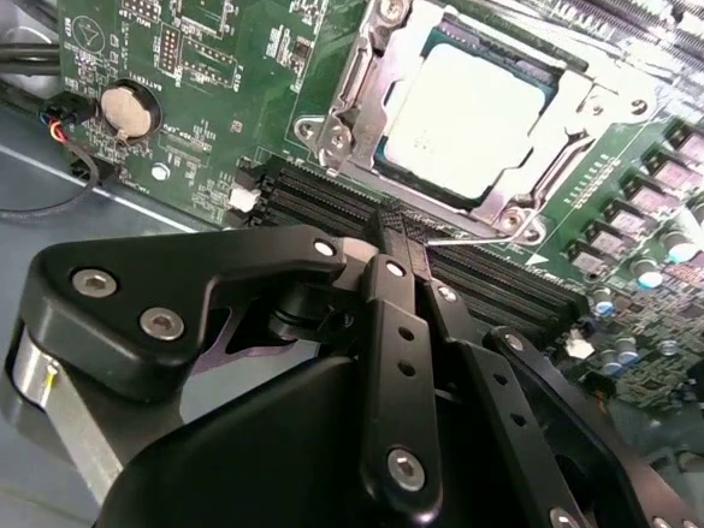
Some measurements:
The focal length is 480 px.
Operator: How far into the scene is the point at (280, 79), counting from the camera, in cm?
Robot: 16.6 centimeters from the camera.
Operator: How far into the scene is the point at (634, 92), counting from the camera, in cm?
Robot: Its depth is about 14.3 centimeters.
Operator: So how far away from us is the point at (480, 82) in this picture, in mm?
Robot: About 145 millimeters from the camera.
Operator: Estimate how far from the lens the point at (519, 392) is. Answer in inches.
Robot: 3.6 inches, roughly.
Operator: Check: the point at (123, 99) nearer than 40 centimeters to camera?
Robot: Yes
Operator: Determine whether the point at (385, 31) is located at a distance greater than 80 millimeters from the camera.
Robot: Yes
